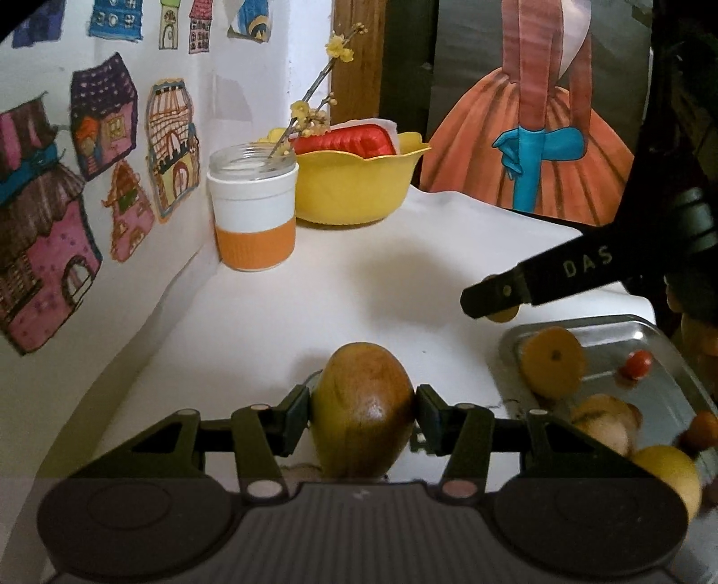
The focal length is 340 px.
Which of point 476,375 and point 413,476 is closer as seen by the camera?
point 413,476

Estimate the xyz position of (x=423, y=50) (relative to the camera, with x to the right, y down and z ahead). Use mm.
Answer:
(129, -552, 537)

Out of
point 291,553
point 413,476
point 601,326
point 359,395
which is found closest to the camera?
point 291,553

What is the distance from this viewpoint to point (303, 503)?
54 millimetres

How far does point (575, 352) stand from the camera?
0.19 m

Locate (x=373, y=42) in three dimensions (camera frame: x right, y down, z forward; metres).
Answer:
(0.017, -0.406, 0.379)

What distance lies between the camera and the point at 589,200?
71.4cm

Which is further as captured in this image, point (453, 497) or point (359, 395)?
point (359, 395)

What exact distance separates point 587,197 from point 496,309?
2.803 feet

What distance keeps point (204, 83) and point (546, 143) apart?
0.75m

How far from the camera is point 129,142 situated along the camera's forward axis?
145mm

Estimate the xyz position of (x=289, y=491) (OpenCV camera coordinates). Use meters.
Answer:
(-0.014, 0.035, 0.058)

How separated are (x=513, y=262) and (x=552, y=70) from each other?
1.923 ft

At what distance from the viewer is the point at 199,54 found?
193 mm

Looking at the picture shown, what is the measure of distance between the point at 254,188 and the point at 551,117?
731 mm

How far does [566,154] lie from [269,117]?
27.48 inches

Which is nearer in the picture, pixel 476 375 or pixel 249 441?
pixel 249 441

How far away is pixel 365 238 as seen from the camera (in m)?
0.37

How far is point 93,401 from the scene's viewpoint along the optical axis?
0.15 m

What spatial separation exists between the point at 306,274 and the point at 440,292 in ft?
0.41

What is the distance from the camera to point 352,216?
0.36m

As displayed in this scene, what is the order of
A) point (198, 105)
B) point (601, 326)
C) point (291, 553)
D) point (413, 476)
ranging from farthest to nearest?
1. point (601, 326)
2. point (198, 105)
3. point (413, 476)
4. point (291, 553)

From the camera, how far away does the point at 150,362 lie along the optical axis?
20.4cm
